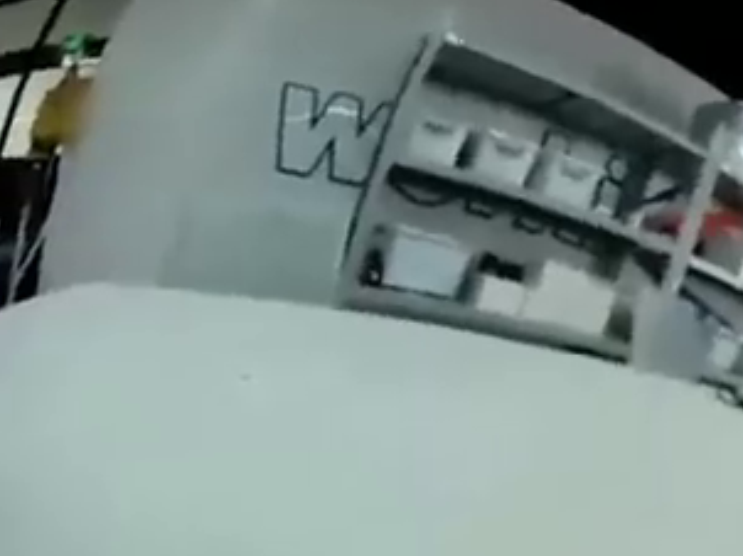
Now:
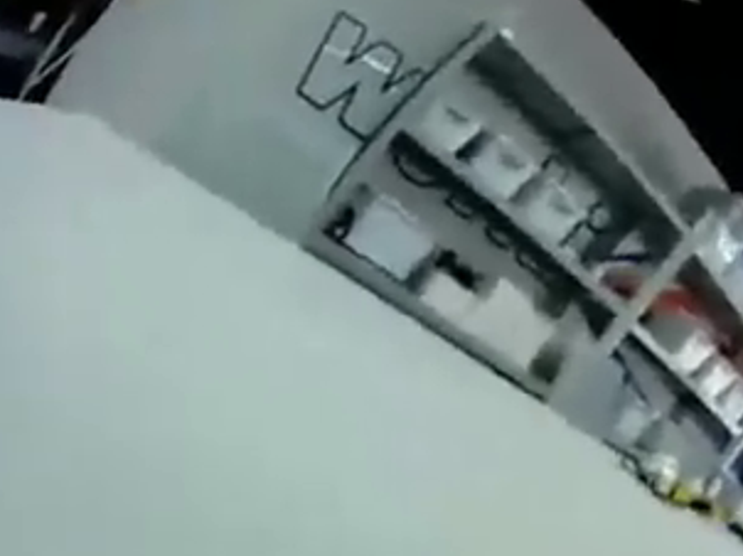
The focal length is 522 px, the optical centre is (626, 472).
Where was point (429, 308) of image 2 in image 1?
[485, 313]
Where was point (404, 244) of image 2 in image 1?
[442, 263]
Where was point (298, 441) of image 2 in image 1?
[370, 493]
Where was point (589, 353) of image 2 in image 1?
[657, 299]
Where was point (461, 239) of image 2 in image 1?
[493, 239]
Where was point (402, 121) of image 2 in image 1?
[389, 154]
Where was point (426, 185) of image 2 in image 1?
[439, 202]
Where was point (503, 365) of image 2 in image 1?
[575, 340]
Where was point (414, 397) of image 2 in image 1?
[483, 406]
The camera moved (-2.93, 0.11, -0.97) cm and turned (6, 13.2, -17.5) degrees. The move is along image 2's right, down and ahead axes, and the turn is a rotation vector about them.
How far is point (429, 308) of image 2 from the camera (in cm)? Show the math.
In image 1: (485, 313)
Lens distortion: too large to triangulate
Estimated depth ≈ 222.2 cm
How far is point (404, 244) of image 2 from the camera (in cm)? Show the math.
In image 1: (442, 263)
Lens distortion: too large to triangulate
Estimated depth ≈ 207.6 cm
